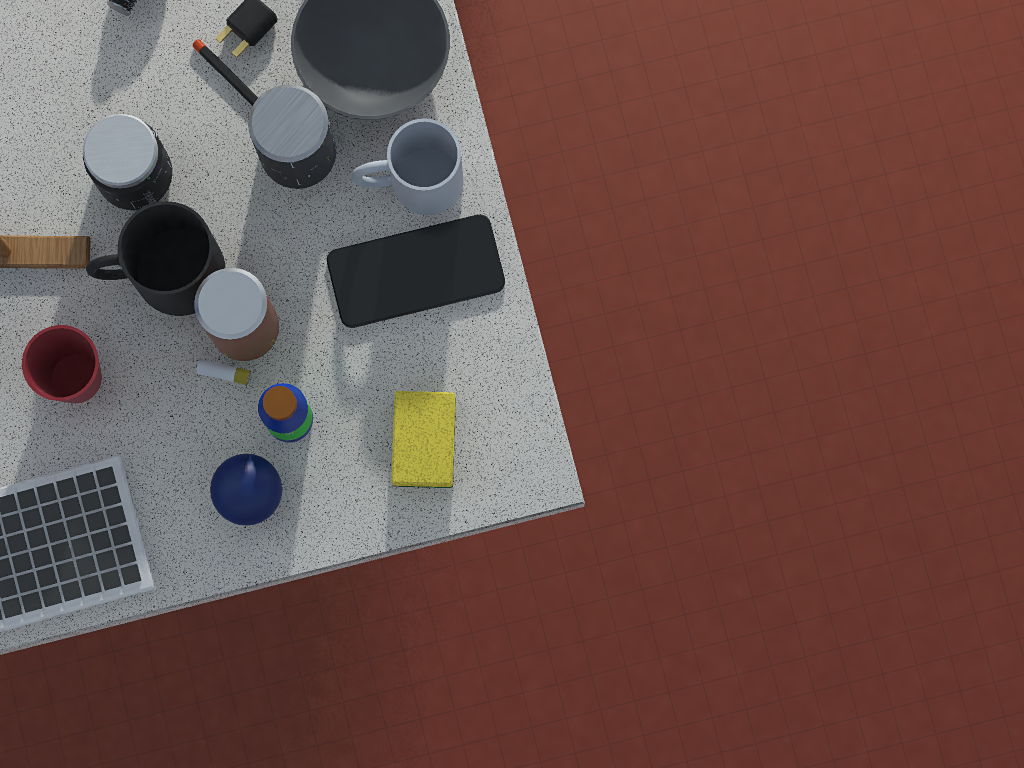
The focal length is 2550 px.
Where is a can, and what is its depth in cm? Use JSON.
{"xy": [292, 136], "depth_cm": 233.9}
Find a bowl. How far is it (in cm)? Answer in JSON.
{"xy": [370, 54], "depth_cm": 246.2}
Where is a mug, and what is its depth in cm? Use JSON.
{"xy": [163, 256], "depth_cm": 243.0}
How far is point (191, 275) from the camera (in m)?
2.43
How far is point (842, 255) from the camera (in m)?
3.39
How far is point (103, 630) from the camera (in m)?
3.31
